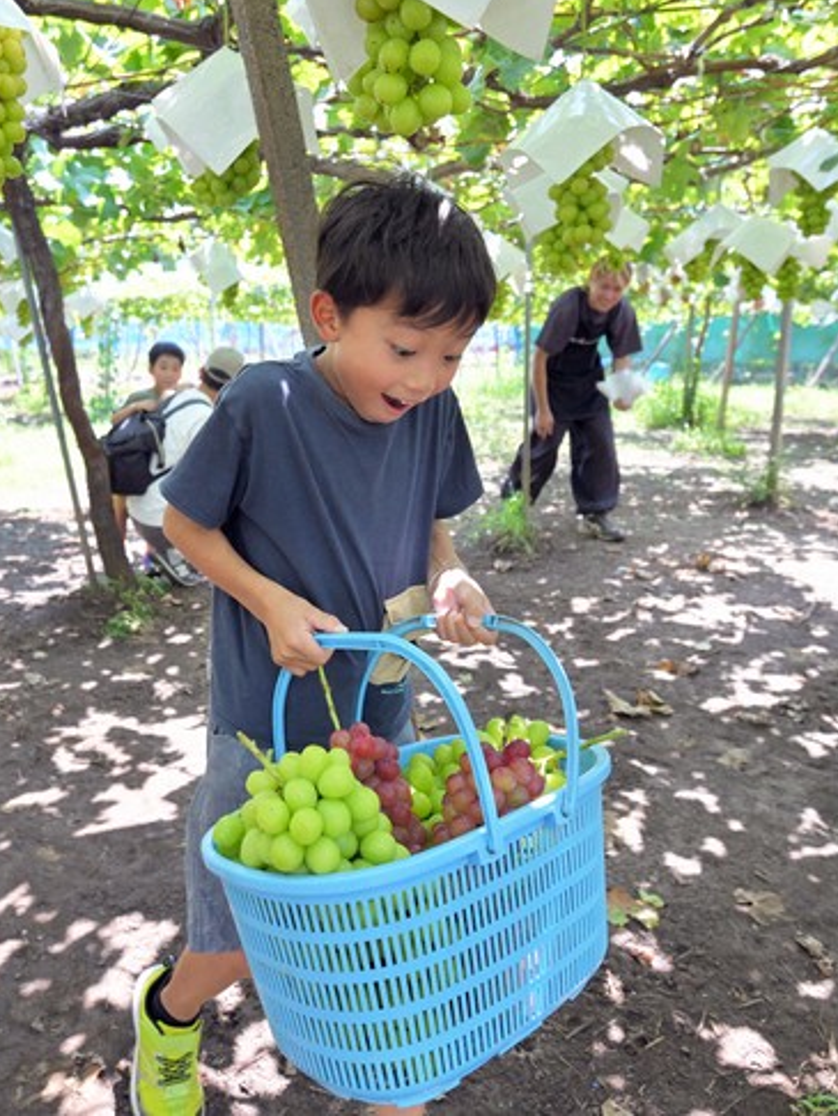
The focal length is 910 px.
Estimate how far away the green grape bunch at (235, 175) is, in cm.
300.2
